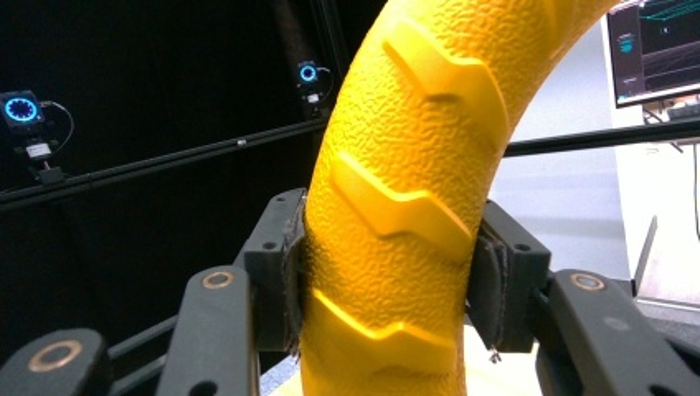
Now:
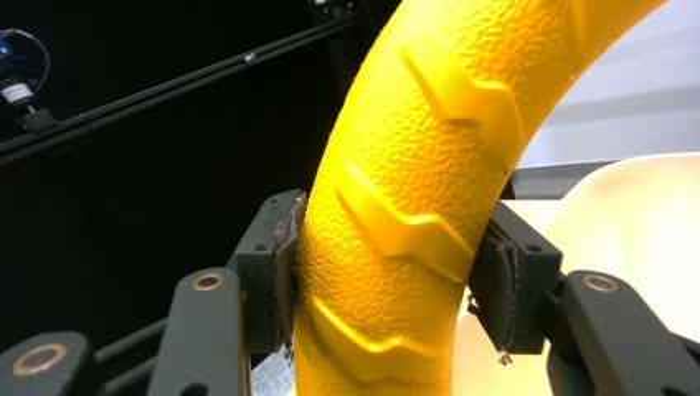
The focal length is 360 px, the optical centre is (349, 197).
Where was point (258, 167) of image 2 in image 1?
[232, 234]
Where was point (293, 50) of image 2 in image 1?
[281, 139]
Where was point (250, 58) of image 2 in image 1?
[241, 143]
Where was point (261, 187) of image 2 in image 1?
[232, 252]
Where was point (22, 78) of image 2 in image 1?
[46, 139]
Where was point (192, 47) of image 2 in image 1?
[195, 126]
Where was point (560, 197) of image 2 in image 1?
hidden
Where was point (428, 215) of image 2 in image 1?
moved
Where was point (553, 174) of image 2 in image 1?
hidden
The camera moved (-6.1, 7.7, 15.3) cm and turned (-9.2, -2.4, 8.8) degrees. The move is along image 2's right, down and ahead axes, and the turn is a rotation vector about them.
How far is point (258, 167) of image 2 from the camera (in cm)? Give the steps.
In image 1: (232, 234)
Lens distortion: small
Without the rotation = (232, 234) rotated by (9.2, 2.4, -8.8) degrees = (252, 192)
Parallax in y = 192 - 167 = 25 px
Pixels from centre = 192 - 197 = -5 px
Depth = (focal length × move down - pixels from centre × move ahead) / parallax = (360 × 7.7 - (-5) × 15.3) / 25 = (2772 - (-76.5)) / 25 = 2848.5 / 25 = 113.9 cm
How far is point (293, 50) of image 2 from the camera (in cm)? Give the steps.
In image 1: (281, 139)
Lens distortion: small
Without the rotation = (281, 139) rotated by (9.2, 2.4, -8.8) degrees = (281, 89)
Parallax in y = 89 - 50 = 39 px
Pixels from centre = 89 - 197 = -108 px
Depth = (focal length × move down - pixels from centre × move ahead) / parallax = (360 × 7.7 - (-108) × 15.3) / 39 = (2772 - (-1652.4)) / 39 = 4424.4 / 39 = 113.4 cm
